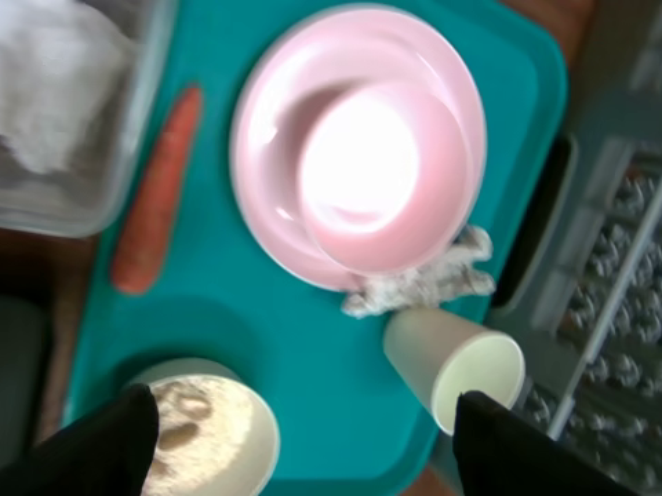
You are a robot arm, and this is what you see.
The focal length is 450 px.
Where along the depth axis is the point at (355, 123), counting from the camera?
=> around 304 millimetres
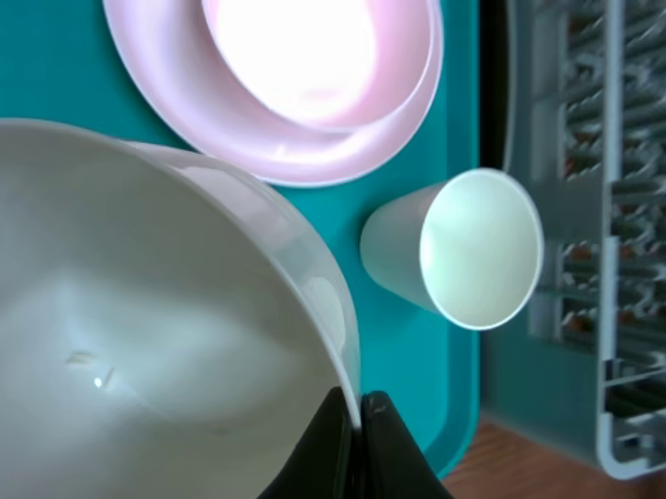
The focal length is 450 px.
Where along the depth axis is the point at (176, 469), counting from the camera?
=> around 125 millimetres
